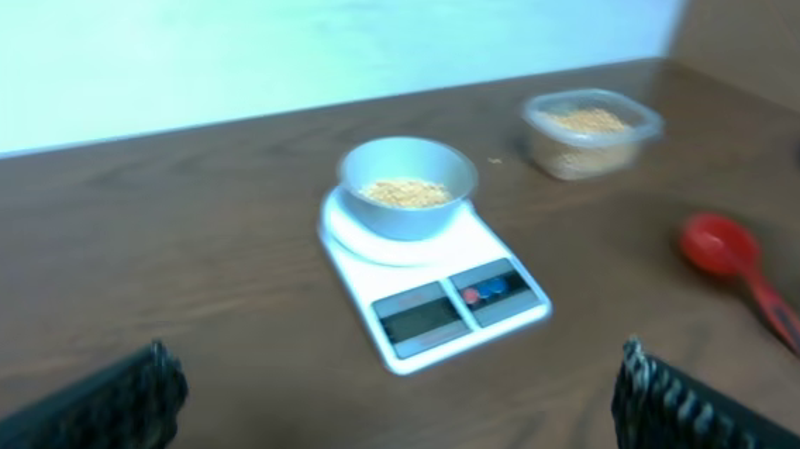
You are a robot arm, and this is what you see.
How far off is the white scale at (444, 290) from the hand's fingertips? Reply in plain English.
Distance from the fingertips to the white scale at (444, 290): 29.4 cm.
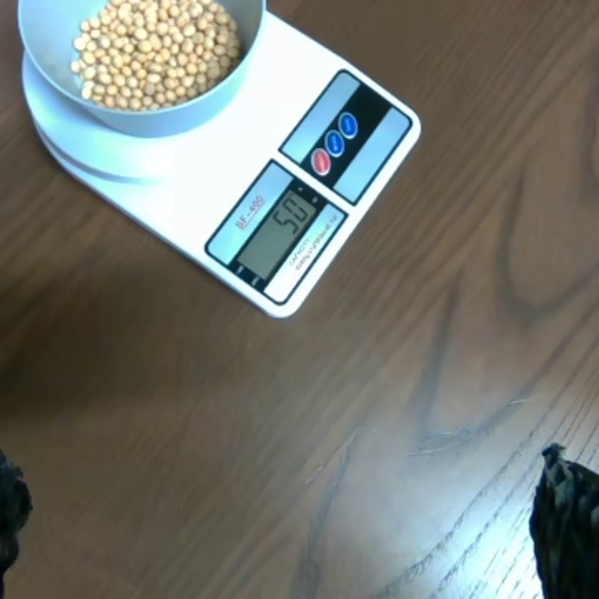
How far off is the scale at (255, 188) from the hand's fingertips? Tell me briefly.
Distance from the fingertips to the scale at (255, 188): 23.3 cm.
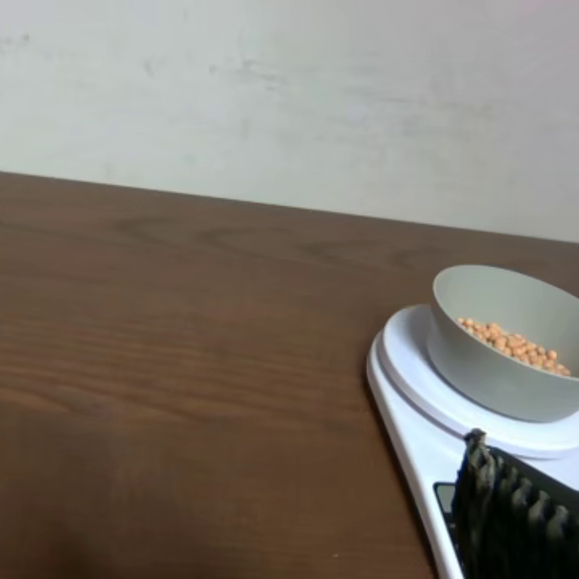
How far off is the scale at (571, 447) from the hand's fingertips? Tell me briefly.
Distance from the fingertips to the scale at (571, 447): 30.1 cm.
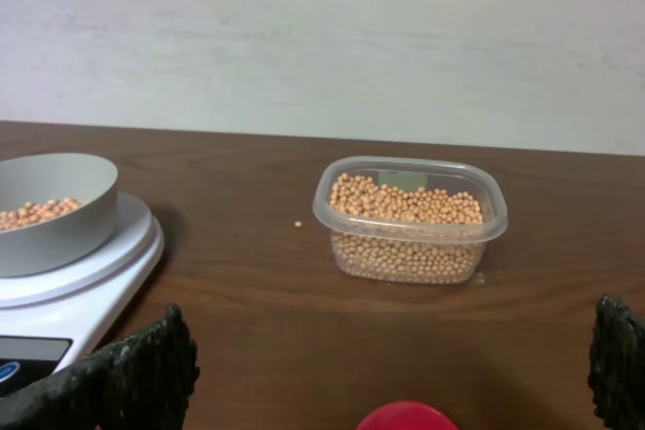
How far off is the bowl at (37, 247) from the hand's fingertips? Tell me briefly.
Distance from the fingertips to the bowl at (37, 247): 28.2 cm.
